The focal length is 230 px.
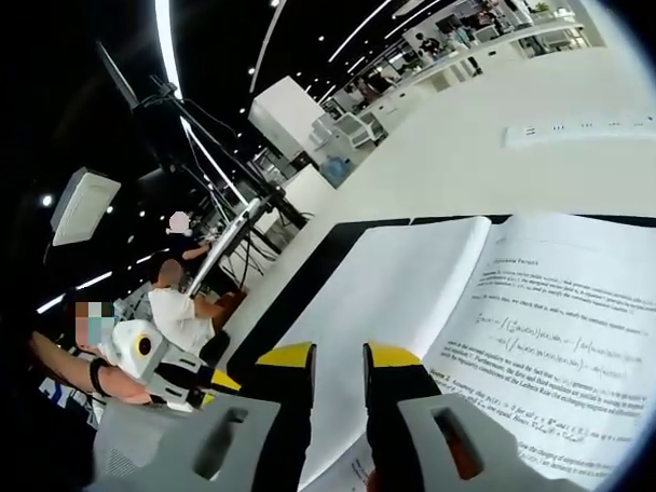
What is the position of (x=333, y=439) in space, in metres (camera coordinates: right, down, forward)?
(0.002, 0.118, 0.101)

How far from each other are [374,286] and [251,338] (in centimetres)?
22.1

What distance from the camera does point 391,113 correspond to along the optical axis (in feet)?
7.479

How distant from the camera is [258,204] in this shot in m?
0.485

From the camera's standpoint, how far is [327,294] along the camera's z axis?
24.8 cm

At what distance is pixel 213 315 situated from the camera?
1.353m

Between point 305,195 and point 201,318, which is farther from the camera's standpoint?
point 305,195

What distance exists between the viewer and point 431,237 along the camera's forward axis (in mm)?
180

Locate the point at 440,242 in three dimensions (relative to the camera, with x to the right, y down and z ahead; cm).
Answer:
(8.9, -0.3, 16.5)

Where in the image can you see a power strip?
[585, 132]

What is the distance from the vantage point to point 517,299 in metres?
0.083

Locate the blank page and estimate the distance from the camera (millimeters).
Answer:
(400, 296), 160 millimeters

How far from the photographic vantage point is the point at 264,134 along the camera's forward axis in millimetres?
4375

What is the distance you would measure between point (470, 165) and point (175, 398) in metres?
0.449

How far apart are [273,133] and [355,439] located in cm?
485.7

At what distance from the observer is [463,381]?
79 mm

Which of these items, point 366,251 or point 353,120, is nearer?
point 366,251

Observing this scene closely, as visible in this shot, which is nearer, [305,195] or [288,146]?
[305,195]

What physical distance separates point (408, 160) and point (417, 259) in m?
0.265
